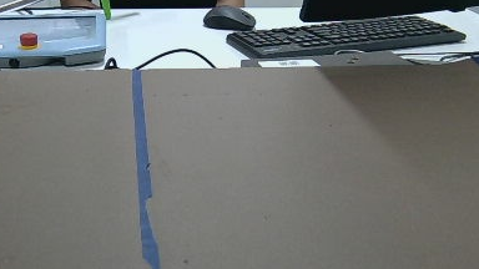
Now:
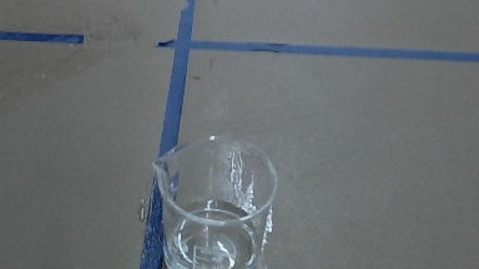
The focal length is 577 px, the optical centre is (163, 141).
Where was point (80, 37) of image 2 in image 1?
out of view
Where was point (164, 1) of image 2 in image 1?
[118, 266]
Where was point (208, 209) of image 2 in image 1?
out of view
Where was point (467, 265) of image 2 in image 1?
out of view
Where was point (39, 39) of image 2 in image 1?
out of view
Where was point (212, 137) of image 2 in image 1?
out of view
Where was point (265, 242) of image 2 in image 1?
out of view
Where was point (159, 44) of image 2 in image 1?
out of view
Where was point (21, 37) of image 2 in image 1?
out of view
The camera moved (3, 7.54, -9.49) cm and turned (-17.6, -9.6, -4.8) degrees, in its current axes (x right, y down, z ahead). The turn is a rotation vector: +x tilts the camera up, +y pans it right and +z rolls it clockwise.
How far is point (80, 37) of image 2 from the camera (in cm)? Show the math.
Match in image 1: out of view, so can't triangulate
Depth ≈ 41.5 cm
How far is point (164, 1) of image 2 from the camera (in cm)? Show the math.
Match in image 1: (118, 266)
Lens distortion: small
Corrected for the turn = (118, 266) rotated by (17.6, 9.6, 4.8) degrees = (213, 86)
Parallax in y = 86 - 1 = 85 px
Pixels from centre = 86 - 141 = -55 px
Depth = (focal length * move down - pixels from centre * move ahead) / parallax = (577 * 7.54 - (-55) * (-9.49)) / 85 = (4350.58 - 521.95) / 85 = 3828.63 / 85 = 45.0 cm
